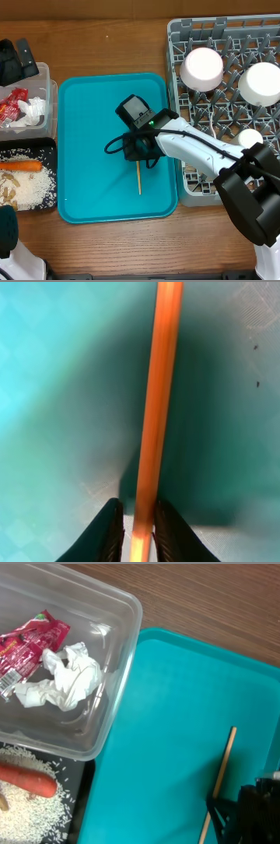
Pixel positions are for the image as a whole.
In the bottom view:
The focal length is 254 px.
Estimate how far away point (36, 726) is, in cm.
35.2
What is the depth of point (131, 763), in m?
0.385
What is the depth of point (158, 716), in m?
0.388
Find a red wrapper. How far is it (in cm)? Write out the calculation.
Pixel: (12, 656)
Edge pixels: (2, 635), (35, 670)
Size in pixels = sqrt((35 - 2)^2 + (670 - 635)^2) = 48 px
Real size: about 5.9 cm
Depth = focal length * real size / size in pixels = 254 * 5.9 / 48 = 31.2 cm
